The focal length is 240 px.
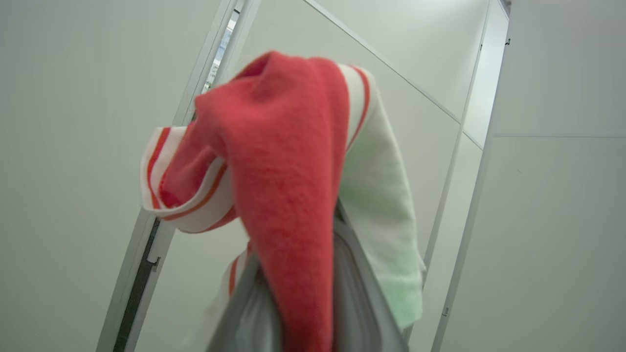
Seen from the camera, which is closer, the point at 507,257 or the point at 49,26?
the point at 49,26

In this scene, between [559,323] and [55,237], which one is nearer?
[55,237]

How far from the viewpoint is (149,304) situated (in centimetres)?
51.0

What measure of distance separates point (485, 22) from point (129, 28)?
1.386m

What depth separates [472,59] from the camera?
40.84 inches

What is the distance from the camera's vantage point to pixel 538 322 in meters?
0.641

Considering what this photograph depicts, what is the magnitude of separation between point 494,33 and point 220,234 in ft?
4.853

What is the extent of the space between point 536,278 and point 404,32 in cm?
86.3

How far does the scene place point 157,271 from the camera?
1.683ft

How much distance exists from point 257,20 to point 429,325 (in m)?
1.326

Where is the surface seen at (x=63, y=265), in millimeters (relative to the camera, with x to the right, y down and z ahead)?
(-460, 168, 421)

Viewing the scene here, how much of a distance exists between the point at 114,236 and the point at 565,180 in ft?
3.731

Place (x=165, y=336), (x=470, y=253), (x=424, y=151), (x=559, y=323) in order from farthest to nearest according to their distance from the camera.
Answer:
(x=424, y=151) > (x=470, y=253) > (x=559, y=323) > (x=165, y=336)

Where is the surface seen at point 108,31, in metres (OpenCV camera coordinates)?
(-0.371, -0.265, 0.418)

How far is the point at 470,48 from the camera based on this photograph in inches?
40.23

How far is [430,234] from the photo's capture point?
1.016 metres

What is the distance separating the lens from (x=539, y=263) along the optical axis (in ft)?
2.179

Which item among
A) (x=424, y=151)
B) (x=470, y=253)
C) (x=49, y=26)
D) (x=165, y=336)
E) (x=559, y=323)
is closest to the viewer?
(x=49, y=26)

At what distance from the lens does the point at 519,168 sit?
29.12 inches

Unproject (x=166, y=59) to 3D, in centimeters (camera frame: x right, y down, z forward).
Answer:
(-29.3, -23.4, 47.5)

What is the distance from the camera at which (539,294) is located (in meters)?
0.651

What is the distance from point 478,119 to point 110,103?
1338 mm

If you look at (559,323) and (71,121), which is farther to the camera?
(559,323)
